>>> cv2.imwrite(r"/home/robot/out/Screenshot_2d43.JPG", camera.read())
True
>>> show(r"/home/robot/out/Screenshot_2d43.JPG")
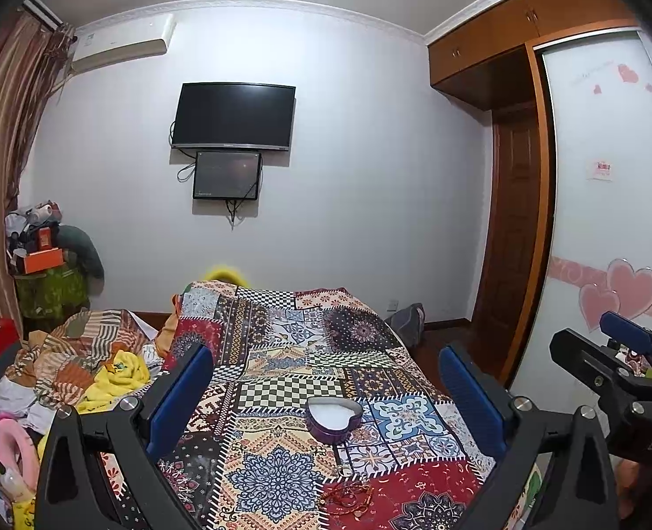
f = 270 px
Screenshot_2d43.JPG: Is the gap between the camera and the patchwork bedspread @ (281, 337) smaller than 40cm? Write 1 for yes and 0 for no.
0
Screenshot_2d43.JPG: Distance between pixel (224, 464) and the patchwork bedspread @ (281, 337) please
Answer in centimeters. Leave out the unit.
53
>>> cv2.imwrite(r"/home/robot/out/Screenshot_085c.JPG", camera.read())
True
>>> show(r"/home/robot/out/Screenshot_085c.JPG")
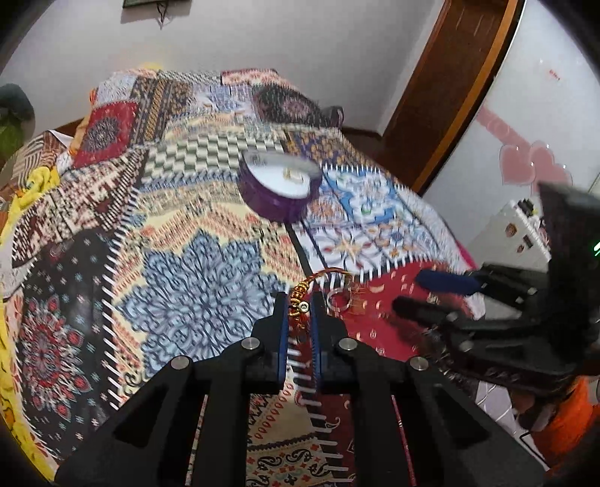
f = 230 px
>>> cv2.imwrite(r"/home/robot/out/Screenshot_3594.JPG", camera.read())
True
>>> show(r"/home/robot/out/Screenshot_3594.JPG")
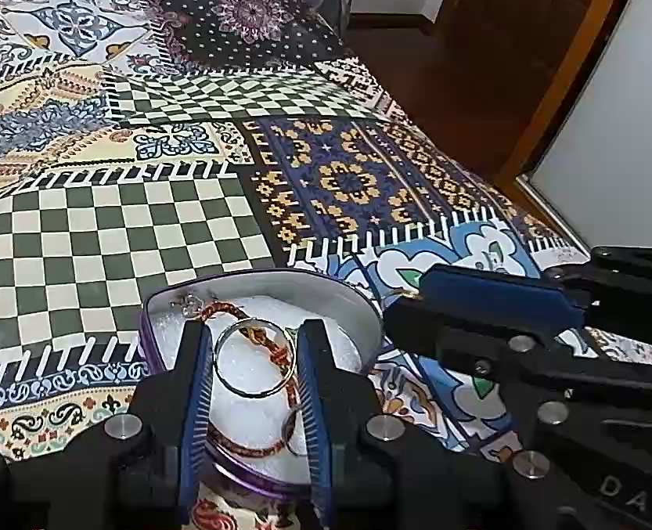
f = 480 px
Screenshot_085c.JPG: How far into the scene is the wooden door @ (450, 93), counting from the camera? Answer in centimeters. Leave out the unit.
126
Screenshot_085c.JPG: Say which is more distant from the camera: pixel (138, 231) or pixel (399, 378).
pixel (138, 231)
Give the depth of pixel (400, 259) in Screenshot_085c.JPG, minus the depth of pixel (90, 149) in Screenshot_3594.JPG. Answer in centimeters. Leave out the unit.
-4
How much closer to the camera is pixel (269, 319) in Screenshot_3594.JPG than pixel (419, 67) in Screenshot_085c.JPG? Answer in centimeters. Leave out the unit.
121
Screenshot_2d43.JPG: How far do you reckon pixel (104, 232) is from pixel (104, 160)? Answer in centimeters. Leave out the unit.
48
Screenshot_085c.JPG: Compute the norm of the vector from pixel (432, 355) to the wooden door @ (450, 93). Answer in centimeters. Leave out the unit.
200
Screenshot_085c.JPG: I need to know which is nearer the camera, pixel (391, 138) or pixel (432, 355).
pixel (432, 355)
